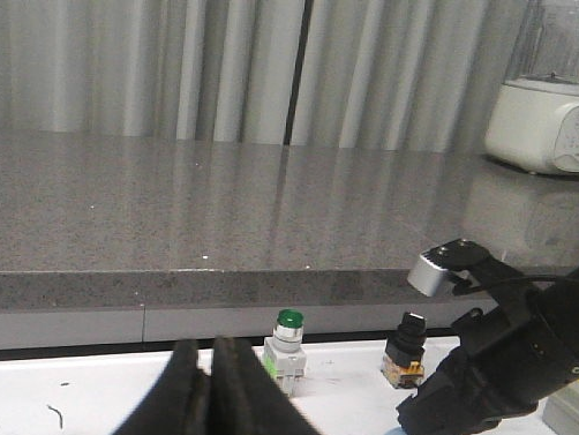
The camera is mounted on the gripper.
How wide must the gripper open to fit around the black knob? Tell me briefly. Around 3.9 cm across.
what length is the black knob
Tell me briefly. I'd guess 7.7 cm.
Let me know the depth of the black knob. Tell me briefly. Close to 56.4 cm.
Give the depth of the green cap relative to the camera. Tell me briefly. Somewhere near 52.4 cm.
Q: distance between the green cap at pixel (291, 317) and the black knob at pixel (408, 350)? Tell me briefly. Just about 13.3 cm.
